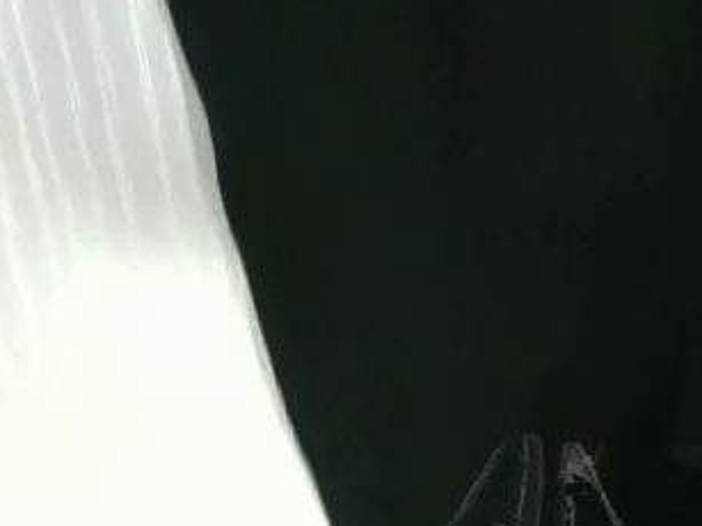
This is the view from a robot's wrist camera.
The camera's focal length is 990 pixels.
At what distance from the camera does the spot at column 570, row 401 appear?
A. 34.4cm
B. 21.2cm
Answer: B.
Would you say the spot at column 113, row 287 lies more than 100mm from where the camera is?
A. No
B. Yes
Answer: B.
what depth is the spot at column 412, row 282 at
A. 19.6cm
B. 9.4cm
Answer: A.
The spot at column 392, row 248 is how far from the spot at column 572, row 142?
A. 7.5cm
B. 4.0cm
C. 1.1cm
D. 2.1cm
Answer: B.
